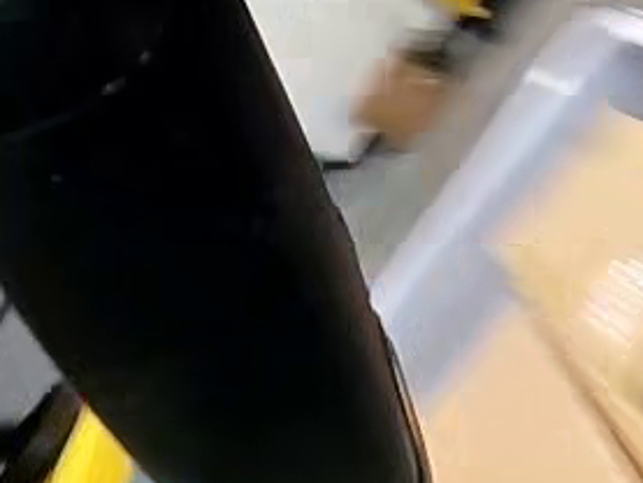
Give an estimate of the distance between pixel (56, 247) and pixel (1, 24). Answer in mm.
22 mm
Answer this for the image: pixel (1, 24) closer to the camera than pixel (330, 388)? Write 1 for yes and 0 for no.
1
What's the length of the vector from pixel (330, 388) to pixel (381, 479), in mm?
20 mm
